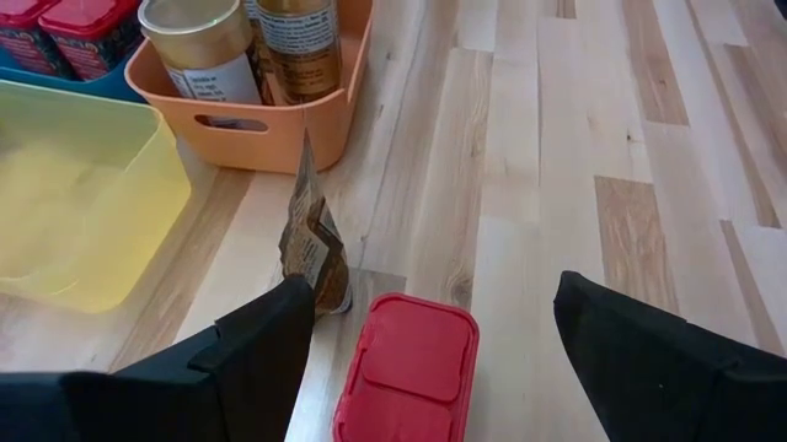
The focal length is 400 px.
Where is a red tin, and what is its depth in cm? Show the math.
Location: (408, 383)
Endpoints: (350, 365), (471, 383)
Span in pixels = sqrt((471 - 350)**2 + (383 - 365)**2) = 122 px
Actual span ~ 4.8 cm
Distance from the camera = focal length * actual span / span in pixels = 400 * 4.8 / 122 = 15.7 cm
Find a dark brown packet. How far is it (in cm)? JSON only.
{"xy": [314, 240], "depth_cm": 21.1}
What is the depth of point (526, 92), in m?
0.372
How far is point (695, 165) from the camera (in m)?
0.327
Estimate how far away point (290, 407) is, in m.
0.088
